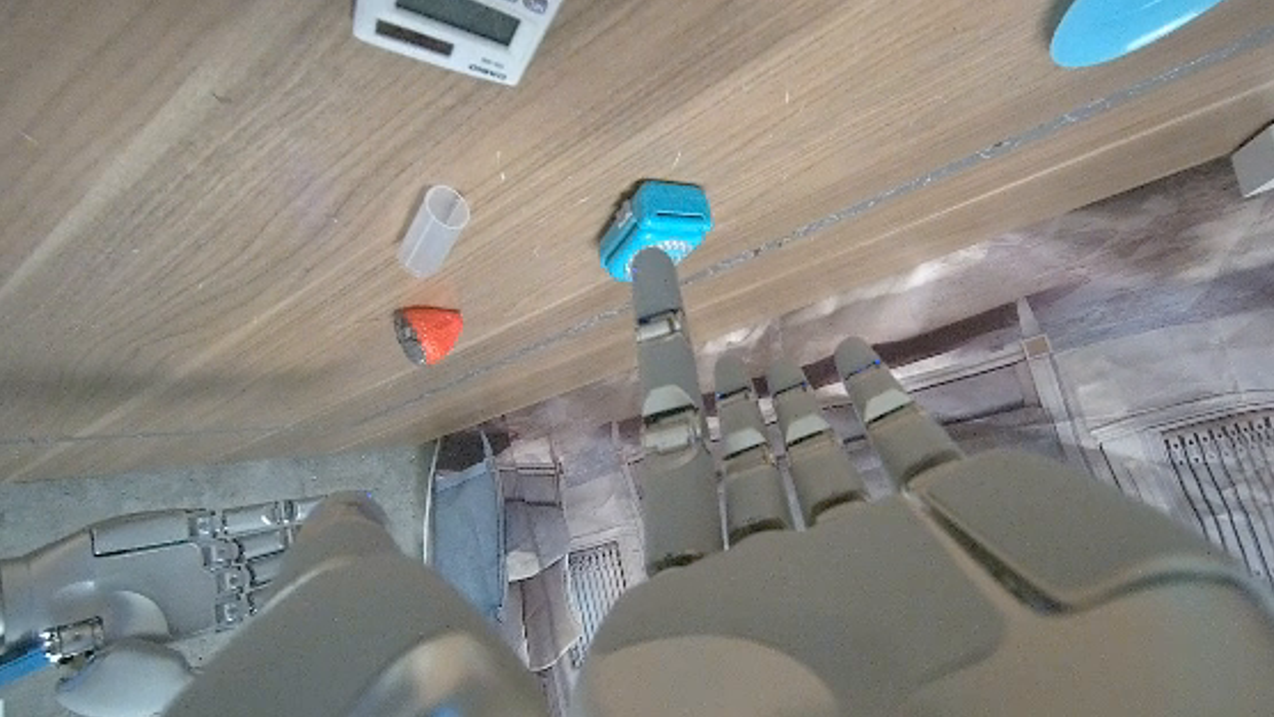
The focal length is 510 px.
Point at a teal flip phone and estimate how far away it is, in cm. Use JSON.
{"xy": [658, 227], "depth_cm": 30.9}
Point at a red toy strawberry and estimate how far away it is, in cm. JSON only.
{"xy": [425, 333], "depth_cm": 39.8}
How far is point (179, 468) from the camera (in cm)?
75.1
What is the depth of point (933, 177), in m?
0.406
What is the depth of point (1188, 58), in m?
0.326
